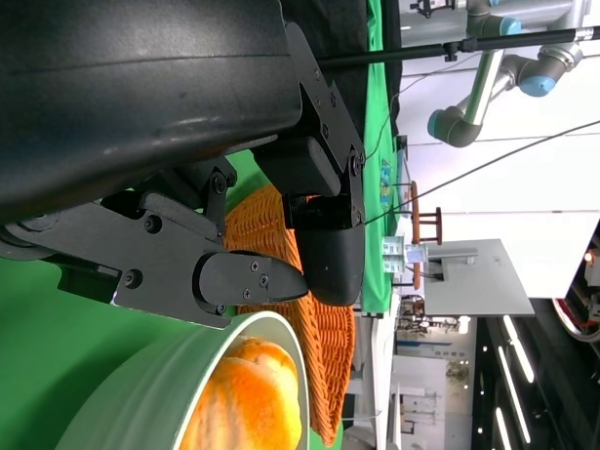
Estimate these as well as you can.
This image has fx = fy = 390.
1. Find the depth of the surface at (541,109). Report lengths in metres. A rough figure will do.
It's 1.8m away.
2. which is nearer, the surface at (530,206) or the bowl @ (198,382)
The bowl @ (198,382) is closer.
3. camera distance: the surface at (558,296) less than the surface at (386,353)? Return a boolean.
false
